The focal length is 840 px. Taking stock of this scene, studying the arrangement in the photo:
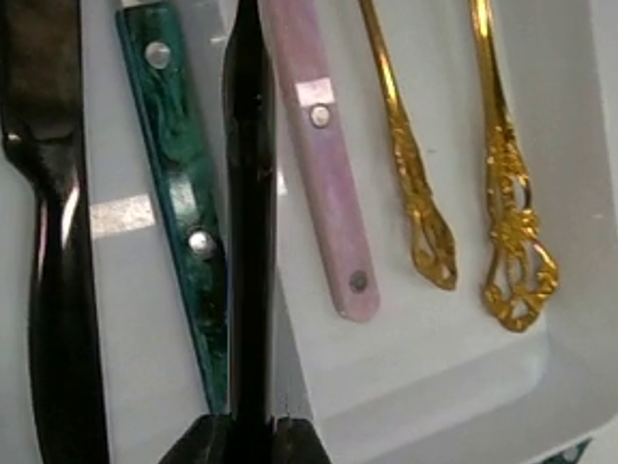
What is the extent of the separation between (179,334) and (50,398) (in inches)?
1.46

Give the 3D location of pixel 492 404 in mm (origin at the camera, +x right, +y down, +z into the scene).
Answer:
(58, 55, 264)

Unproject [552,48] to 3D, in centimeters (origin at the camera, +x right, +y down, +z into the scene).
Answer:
(6.8, -5.0, 24.4)

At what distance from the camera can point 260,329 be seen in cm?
12.9

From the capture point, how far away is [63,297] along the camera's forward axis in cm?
19.8

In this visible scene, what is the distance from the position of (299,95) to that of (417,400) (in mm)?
97

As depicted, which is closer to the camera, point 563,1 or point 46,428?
point 46,428

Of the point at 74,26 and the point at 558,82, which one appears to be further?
the point at 558,82

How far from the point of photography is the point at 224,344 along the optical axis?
8.46 inches

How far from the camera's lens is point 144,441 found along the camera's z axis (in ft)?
0.698

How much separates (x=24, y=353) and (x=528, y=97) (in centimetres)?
15.7

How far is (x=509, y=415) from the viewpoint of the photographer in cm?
26.4

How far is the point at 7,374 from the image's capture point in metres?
0.196

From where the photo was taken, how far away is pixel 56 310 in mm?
197

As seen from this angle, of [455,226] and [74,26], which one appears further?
[455,226]

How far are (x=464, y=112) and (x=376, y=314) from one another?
6.4 cm

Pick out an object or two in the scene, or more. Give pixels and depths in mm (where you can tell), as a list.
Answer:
- white tray (460, 392): 259 mm
- black knife (247, 134)

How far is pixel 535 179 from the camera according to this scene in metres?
0.256
